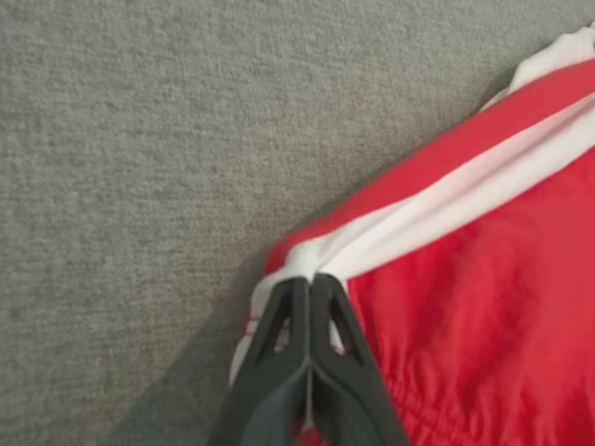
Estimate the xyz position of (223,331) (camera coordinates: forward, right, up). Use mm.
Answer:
(107, -16, -24)

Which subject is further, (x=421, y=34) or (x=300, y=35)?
(x=421, y=34)

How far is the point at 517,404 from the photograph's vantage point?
14.2cm

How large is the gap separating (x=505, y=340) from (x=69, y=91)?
0.134 metres

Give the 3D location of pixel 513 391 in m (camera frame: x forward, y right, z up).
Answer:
(0.142, 0.062, -0.049)

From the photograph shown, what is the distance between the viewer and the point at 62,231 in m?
0.093

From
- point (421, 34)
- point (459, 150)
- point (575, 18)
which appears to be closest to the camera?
point (459, 150)

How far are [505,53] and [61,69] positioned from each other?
181mm

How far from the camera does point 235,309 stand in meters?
0.110

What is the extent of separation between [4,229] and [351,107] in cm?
9.7

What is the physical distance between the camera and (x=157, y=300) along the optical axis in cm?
10.0

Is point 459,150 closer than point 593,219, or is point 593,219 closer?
point 459,150

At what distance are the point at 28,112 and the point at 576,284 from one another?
179 millimetres

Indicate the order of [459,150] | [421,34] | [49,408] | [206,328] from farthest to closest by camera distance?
[421,34], [459,150], [206,328], [49,408]

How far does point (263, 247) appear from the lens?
0.118 meters

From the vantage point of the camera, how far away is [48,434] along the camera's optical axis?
8.4 cm

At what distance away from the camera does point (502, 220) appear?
0.166 metres

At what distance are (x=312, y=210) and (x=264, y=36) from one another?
4.8cm

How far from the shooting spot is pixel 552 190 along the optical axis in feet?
0.622

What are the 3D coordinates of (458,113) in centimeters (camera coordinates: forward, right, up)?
(18.0, 5.6, 3.8)

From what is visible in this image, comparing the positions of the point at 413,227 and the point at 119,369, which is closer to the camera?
the point at 119,369

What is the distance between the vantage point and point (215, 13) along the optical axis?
0.129m

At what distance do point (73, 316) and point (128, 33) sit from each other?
2.48 inches
